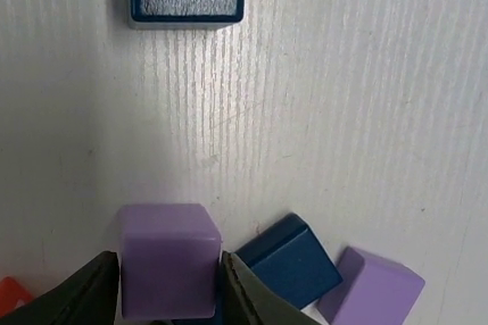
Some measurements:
To pan the camera from the blue block located at x=286, y=255 toward the purple cube located at x=170, y=241, which way should it not turn, right or left? -> right
Want the purple cube located at x=170, y=241 farther from the image centre? Push it from which side, right or left? -> right
